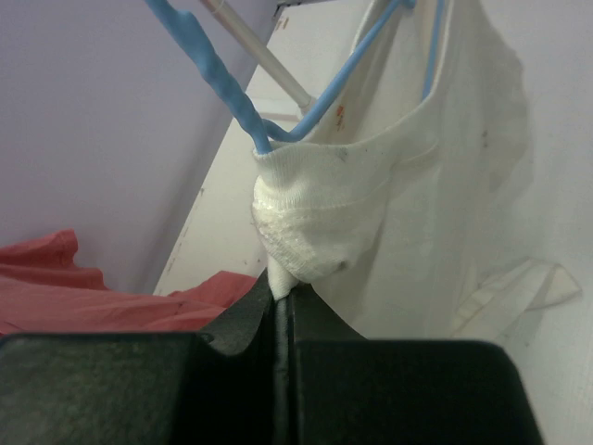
Of pixel <251, 173> and pixel <541, 127>, the shallower in depth is pixel <541, 127>.
A straight line from pixel <541, 127> to pixel <251, 173> would be 447 millimetres long.
The distance between the lens and pixel <28, 126> is 501 millimetres.
The vector from pixel <135, 121> to pixel <185, 97> has a length of 113 millimetres.
In camera coordinates, pixel <170, 118> has a depth of 672 millimetres.
The distance between the lens and pixel <170, 94> is 662 millimetres.
Straight-line distance, pixel <170, 118> to pixel <28, 126>: 228 millimetres.
